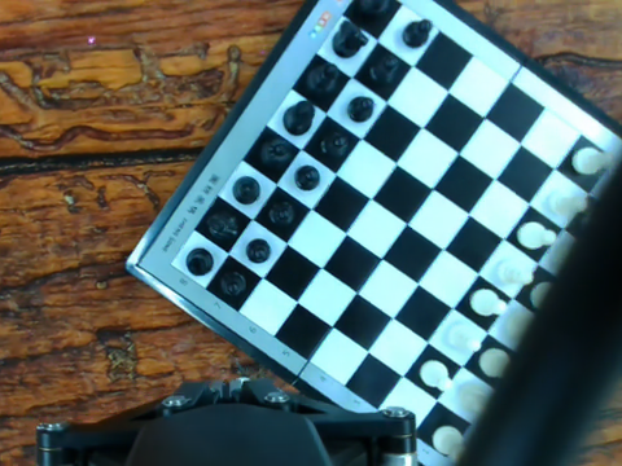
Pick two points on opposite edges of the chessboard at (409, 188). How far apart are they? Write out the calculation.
Real span ~ 21.1 cm
Edge pixels: (280, 376), (509, 44)
Span in the image = sqrt((509 - 280)**2 + (376 - 44)**2) = 403 px
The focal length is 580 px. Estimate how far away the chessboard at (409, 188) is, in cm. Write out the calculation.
Distance from the camera = focal length * real span / span in the image = 580 * 21.1 / 403 = 30.4 cm
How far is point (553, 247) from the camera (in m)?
0.31
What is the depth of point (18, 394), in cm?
33.3
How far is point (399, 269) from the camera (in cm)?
31.1
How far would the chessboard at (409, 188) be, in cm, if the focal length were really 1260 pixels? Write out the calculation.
Distance from the camera = focal length * real span / span in the image = 1260 * 21.1 / 403 = 66.0 cm
